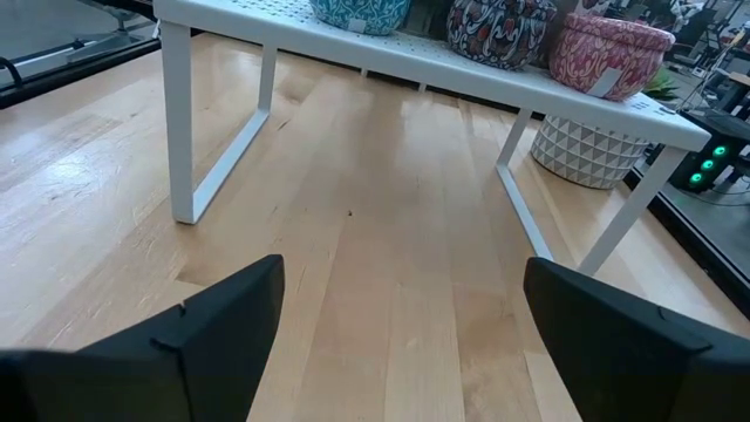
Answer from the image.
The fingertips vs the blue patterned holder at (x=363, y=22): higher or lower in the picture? Lower
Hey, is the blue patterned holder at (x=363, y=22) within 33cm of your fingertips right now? Yes
